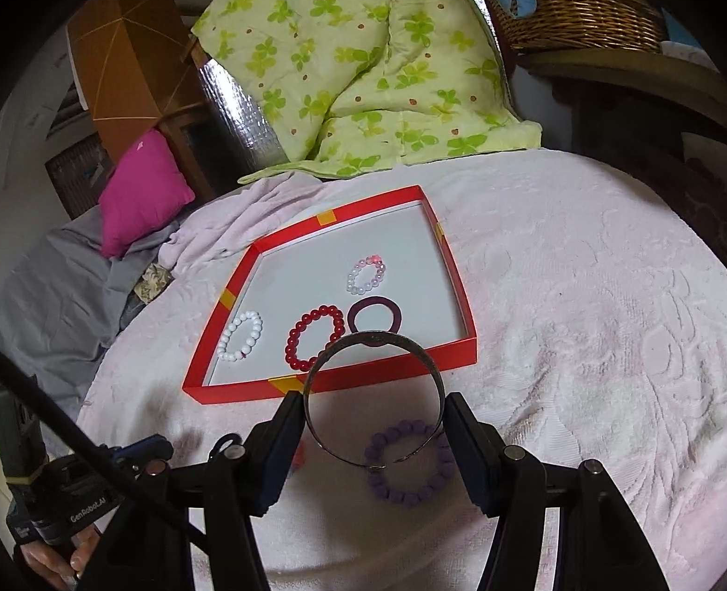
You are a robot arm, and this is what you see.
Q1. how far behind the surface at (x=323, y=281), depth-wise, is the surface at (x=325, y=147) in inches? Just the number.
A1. 18.7

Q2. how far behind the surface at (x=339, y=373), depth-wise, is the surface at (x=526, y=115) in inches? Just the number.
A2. 19.7

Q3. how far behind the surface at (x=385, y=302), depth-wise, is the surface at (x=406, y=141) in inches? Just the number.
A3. 15.7

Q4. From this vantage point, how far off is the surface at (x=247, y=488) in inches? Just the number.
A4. 2.3

